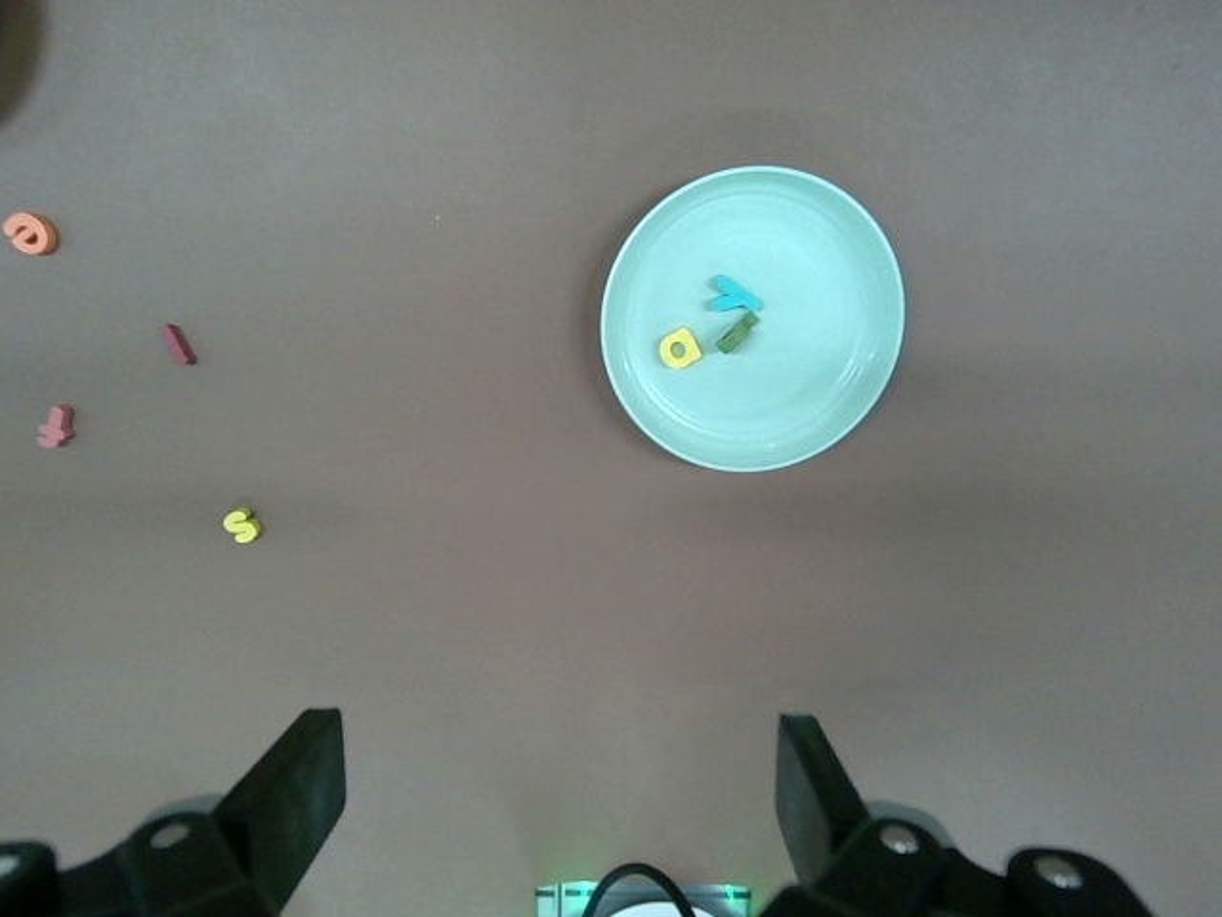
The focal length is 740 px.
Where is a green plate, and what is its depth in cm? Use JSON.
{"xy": [814, 392], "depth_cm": 51.6}
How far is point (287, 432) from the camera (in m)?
0.530
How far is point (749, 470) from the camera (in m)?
0.514
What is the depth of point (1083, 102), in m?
0.463
